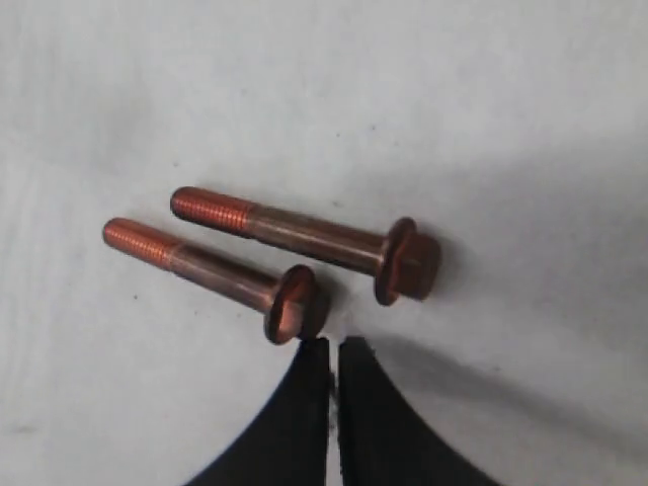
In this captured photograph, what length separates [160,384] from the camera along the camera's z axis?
158mm

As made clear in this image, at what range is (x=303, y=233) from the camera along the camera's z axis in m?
0.11

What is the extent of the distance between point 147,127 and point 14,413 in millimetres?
135

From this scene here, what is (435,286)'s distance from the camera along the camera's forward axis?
0.378 ft

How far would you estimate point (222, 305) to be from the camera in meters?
0.14

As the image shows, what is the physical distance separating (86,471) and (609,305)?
18.2cm

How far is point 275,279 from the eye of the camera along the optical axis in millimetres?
120

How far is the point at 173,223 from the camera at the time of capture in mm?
142

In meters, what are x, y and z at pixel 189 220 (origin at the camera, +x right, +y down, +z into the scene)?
(-0.036, 0.000, 0.130)

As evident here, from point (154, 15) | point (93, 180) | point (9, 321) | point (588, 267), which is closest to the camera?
point (588, 267)

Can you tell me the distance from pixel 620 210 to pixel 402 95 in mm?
49

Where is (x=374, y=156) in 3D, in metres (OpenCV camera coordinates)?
(0.010, -0.015, 0.114)

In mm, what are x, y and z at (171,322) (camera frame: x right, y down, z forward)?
(-47, 31, 151)

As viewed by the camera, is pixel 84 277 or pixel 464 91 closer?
pixel 464 91

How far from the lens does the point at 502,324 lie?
4.39 inches

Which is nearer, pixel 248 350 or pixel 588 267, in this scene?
pixel 588 267

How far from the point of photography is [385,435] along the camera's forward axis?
74mm

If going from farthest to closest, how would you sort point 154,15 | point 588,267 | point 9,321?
point 9,321
point 154,15
point 588,267

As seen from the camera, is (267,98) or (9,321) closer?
(267,98)

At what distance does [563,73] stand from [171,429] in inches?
5.88

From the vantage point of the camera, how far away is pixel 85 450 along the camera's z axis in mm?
180

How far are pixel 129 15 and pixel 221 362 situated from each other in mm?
99
